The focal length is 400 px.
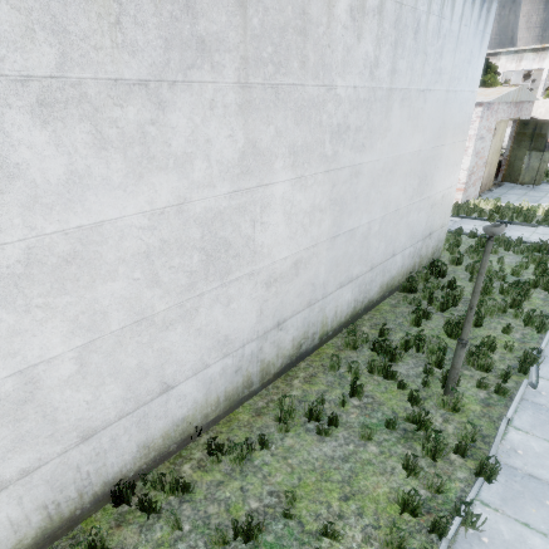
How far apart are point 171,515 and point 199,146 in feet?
16.3

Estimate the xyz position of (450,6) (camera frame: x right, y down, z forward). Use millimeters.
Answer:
(3846, -5946, 10435)

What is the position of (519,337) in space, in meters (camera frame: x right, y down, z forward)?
(5.71, 1.58, 10.27)

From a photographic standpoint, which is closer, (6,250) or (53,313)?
(6,250)

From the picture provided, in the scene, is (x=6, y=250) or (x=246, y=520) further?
(x=246, y=520)

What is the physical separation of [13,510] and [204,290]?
3.65 metres

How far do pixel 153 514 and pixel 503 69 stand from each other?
5842cm

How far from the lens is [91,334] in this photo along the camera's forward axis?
4.47 meters

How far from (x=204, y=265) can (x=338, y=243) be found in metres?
3.96

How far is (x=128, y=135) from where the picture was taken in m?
4.39

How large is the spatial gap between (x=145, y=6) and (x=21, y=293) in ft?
10.4

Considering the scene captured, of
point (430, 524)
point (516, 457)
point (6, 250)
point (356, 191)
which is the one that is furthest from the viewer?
point (356, 191)

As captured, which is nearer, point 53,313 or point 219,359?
point 53,313

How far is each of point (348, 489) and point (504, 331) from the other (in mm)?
6565

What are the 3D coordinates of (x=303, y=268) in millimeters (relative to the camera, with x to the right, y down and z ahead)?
(505, -74, 8011)

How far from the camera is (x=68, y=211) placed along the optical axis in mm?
3984

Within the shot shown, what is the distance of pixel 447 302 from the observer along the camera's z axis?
11365 millimetres

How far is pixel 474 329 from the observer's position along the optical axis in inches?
415

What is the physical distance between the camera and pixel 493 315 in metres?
11.1

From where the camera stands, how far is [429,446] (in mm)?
6396

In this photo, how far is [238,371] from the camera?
705 centimetres

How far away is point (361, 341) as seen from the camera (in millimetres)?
9675

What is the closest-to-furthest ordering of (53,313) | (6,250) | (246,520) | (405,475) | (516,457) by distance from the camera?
(6,250) → (53,313) → (246,520) → (405,475) → (516,457)
